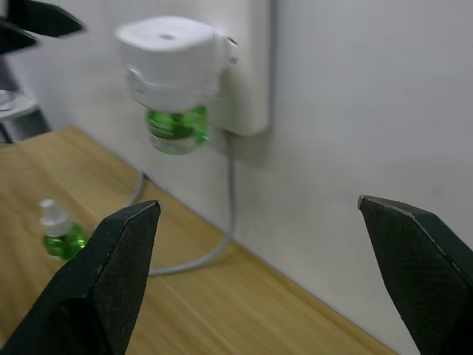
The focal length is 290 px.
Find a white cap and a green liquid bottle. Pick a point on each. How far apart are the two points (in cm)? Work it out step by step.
White cap: pixel (56, 221), depth ≈ 33.8 cm
Green liquid bottle: pixel (64, 239), depth ≈ 35.6 cm
Difference in the image plane ≈ 2.6 cm
Depth difference = 35.6 - 33.8 = 1.8 cm
Distance = √(difference in the image plane² + depth difference²) = √(2.6² + 1.8²) = 3.2 cm
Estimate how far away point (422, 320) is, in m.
0.069
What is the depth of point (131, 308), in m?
0.075
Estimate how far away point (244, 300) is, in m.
0.335
